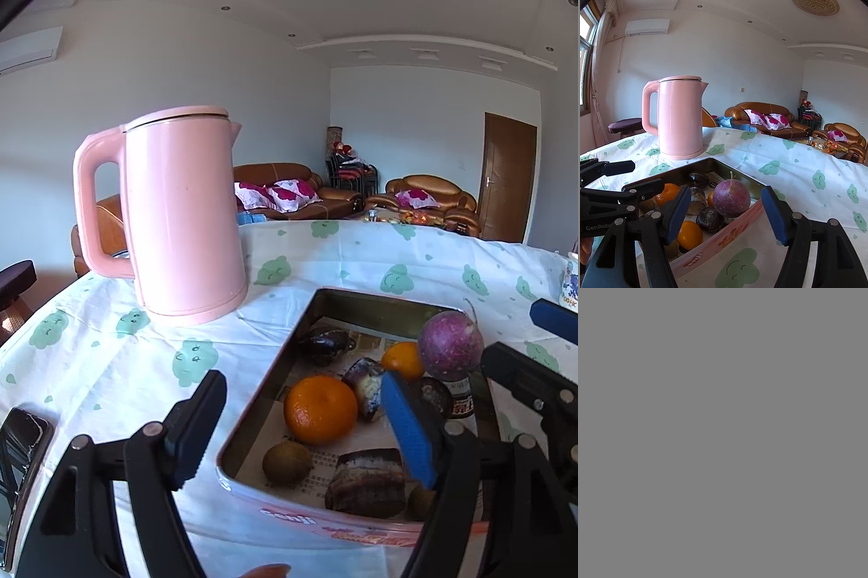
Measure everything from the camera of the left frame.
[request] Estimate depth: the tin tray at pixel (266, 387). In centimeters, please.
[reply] 15.8 centimeters
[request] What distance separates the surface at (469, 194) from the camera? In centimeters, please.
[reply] 300.9 centimeters
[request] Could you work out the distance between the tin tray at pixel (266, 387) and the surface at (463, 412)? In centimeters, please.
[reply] 14.7 centimeters
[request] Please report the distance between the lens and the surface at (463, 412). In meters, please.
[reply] 0.157 meters
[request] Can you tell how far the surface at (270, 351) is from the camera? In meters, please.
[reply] 0.245 meters
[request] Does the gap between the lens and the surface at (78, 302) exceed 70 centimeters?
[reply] no
